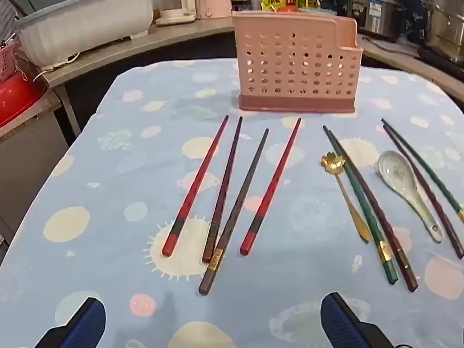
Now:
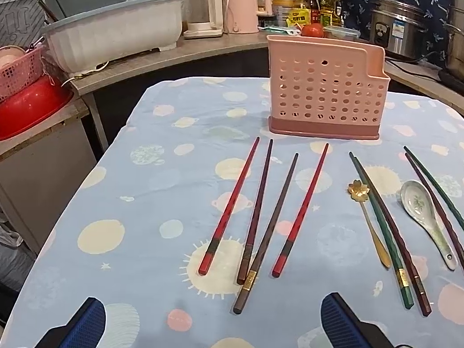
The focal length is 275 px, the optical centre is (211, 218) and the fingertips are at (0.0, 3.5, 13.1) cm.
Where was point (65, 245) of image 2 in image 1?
[32, 235]
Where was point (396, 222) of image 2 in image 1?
[375, 193]
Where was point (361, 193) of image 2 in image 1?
[336, 165]
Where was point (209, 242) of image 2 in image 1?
[173, 222]
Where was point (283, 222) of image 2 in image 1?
[252, 198]
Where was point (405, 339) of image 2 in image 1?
[391, 320]
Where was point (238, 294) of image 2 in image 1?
[204, 274]
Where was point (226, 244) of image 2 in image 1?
[192, 223]
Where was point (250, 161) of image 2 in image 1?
[218, 138]
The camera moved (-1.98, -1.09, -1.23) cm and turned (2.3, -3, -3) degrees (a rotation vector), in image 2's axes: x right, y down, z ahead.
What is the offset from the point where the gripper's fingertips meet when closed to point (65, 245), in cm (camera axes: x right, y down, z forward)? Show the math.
Match in image 1: (32, 235)
Lens distortion: too large to triangulate
Estimated depth ≈ 27.9 cm
Right of the camera ≈ -16.5 cm
Down from the camera ≈ 3.1 cm
Offset = (right, down, depth) - fingertips = (-16.5, 3.1, 27.9) - (0.0, 3.5, 13.1) = (-16.5, -0.4, 14.8) cm
Between the fingers? no
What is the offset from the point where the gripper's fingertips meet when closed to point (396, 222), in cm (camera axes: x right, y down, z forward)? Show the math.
Match in image 1: (375, 193)
Lens distortion: too large to triangulate
Estimated depth ≈ 26.0 cm
Right of the camera ≈ 21.1 cm
Down from the camera ≈ 0.5 cm
Offset = (right, down, depth) - fingertips = (21.1, 0.5, 26.0) - (0.0, 3.5, 13.1) = (21.1, -3.0, 12.9) cm
Between the fingers? no
